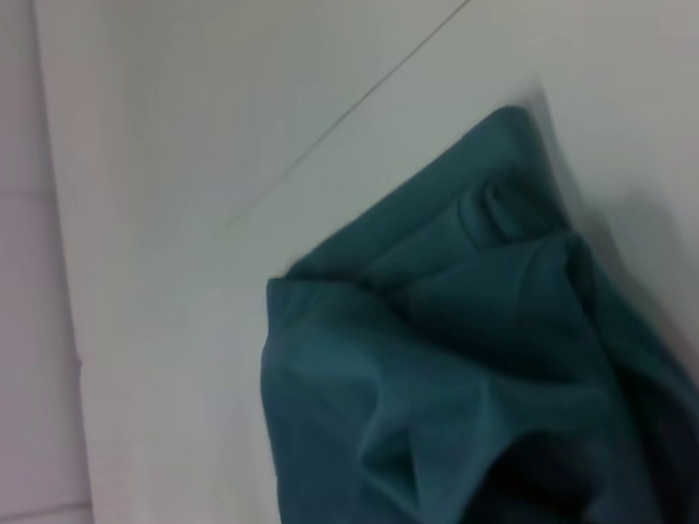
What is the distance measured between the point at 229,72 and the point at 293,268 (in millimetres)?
188

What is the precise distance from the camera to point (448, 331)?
1.020 feet

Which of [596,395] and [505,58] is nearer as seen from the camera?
[596,395]

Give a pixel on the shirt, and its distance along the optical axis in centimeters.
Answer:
[477, 385], 24.1 centimeters

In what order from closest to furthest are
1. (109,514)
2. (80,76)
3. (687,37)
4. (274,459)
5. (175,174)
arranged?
(687,37), (274,459), (175,174), (109,514), (80,76)

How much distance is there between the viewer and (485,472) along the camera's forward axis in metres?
0.23

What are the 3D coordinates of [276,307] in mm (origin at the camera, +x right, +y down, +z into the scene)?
(-48, 30, 466)

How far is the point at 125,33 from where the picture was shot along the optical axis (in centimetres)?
74.6

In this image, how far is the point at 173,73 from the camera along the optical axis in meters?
0.65

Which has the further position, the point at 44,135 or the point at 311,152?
the point at 44,135

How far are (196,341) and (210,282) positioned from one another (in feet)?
0.18

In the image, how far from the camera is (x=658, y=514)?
23.5cm

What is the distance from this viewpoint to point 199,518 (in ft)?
1.96

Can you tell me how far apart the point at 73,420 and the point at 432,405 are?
703mm

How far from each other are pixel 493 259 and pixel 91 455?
2.204ft

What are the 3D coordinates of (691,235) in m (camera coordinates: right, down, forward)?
(0.129, -0.010, 0.268)

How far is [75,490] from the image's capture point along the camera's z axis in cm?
82.7

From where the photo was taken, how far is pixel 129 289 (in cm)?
72.9
